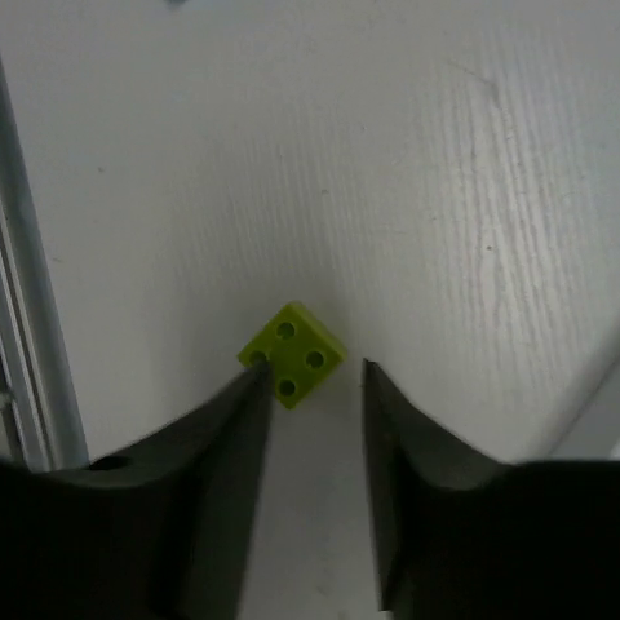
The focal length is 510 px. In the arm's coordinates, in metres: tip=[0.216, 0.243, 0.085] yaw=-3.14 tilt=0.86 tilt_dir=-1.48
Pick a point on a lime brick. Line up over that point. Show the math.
Lime brick: pixel (301, 349)
Going straight down, the gripper lands at: (334, 354)
Offset right in the image: about -0.013 m
Offset up in the image: about 0.002 m
Image right, in the arm's axes = (cos(yaw), sin(yaw)) = (cos(-3.14), sin(-3.14)) = (-1.000, -0.002)
Image up, in the arm's axes = (-sin(yaw), cos(yaw)) = (0.002, -1.000)
Move = offset right * image right + offset up * image up = -0.013 * (-1.000, -0.002) + 0.002 * (0.002, -1.000) = (0.013, -0.002) m
New position = tip + move = (0.216, 0.243) + (0.013, -0.002) = (0.229, 0.241) m
Length of the move = sqrt(0.013^2 + (-0.002)^2) = 0.013 m
Lined up to begin with (within 0.02 m)? 0.013 < 0.02, so yes
